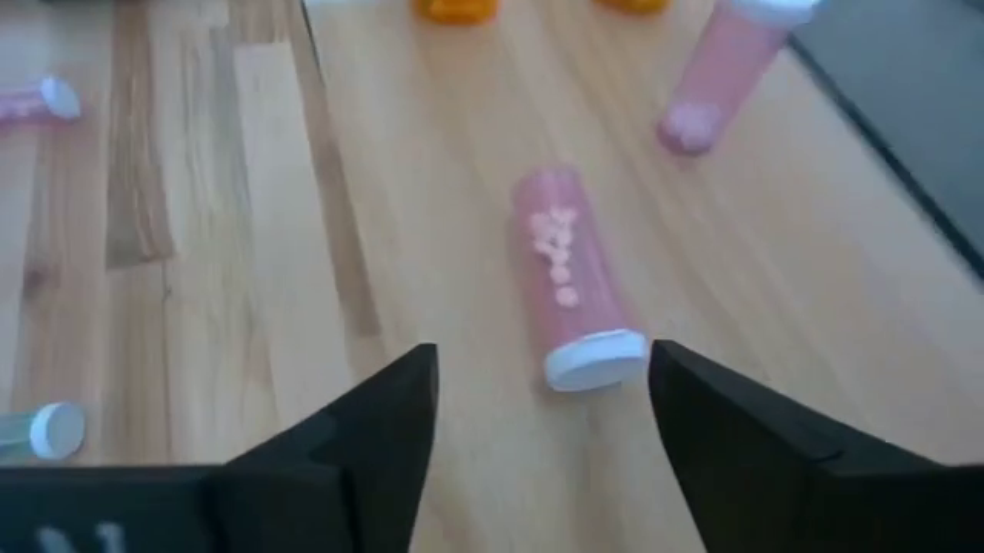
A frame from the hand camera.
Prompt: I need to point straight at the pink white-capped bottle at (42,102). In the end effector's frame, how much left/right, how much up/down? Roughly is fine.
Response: 0.32 m left and 0.05 m up

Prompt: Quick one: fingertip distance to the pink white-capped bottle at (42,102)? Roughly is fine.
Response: 0.41 m

